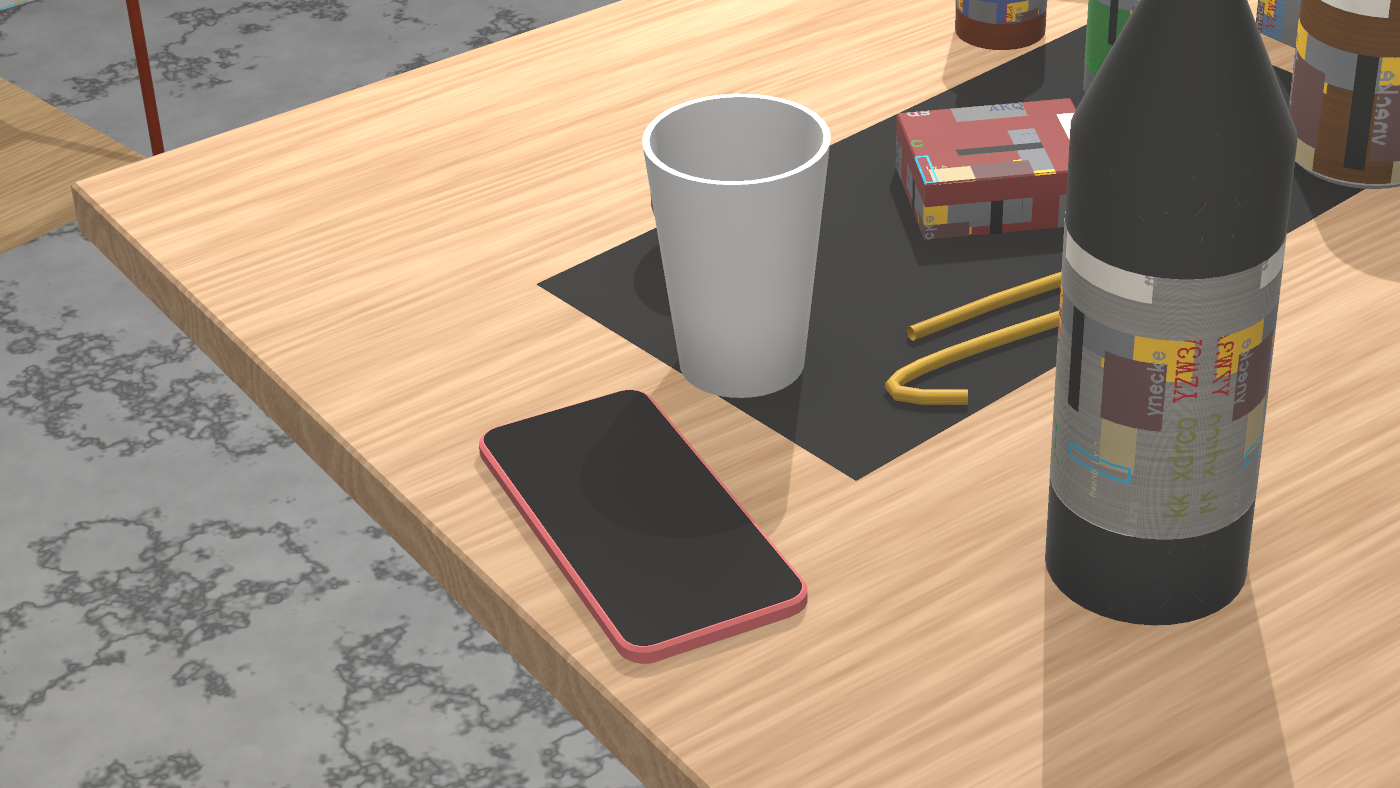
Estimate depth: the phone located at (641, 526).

roughly 98 cm

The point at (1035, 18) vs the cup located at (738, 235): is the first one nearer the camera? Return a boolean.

false

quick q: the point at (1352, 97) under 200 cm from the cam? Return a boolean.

true

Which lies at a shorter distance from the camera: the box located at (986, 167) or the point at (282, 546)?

the box located at (986, 167)

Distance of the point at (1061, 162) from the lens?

roughly 116 cm

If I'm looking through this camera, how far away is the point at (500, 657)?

roughly 190 cm

